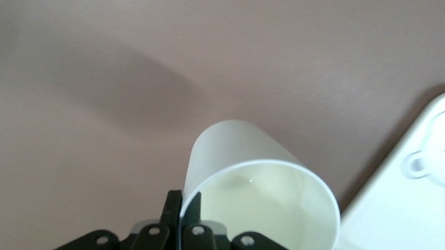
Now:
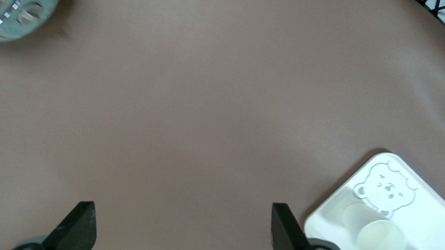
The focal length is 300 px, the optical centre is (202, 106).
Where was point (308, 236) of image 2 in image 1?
out of view
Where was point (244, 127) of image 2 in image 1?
[189, 104]
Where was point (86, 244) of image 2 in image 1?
on the gripper
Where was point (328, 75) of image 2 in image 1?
out of view
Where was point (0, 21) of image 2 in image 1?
out of view
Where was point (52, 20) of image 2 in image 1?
out of view
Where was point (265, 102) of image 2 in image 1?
[215, 49]
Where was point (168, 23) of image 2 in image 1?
out of view
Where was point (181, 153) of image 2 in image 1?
[94, 173]
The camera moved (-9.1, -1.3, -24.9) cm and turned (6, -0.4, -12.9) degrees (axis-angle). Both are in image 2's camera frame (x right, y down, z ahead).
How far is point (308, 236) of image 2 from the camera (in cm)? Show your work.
In image 1: out of view, so can't triangulate
Depth by eye: about 56.1 cm
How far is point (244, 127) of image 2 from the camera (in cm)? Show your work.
In image 1: (189, 104)
Lens distortion: small
Without the rotation = (189, 104) rotated by (-6, 0.4, 12.9) degrees = (188, 133)
Parallax in x = 188 - 244 = -56 px
Pixels from centre = 188 - 202 = -14 px
Depth = (focal length * move right - pixels from centre * move ahead) / parallax = (300 * (-9.1) - (-14) * (-24.9)) / (-56) = (-2730 - 348.6) / (-56) = -3078.6 / (-56) = 55.0 cm
